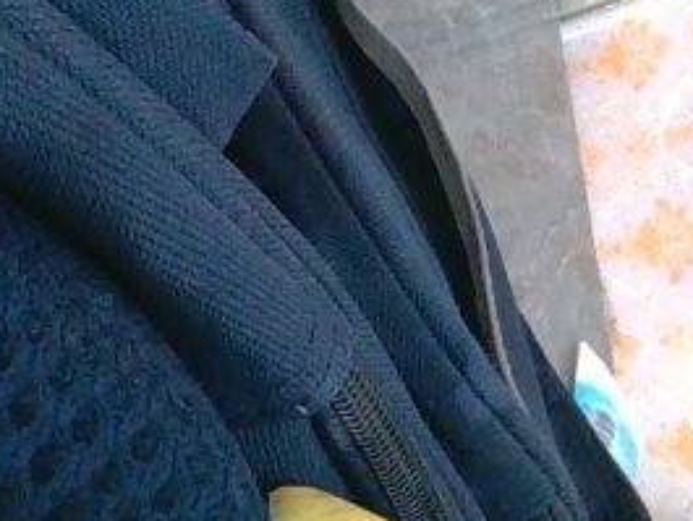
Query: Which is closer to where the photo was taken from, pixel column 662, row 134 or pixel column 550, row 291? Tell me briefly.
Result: Closer: pixel column 550, row 291
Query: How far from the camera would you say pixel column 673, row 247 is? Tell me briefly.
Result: About 75.2 centimetres.
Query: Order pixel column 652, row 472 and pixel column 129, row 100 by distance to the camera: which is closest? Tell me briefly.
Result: It looks like pixel column 129, row 100 is nearer.
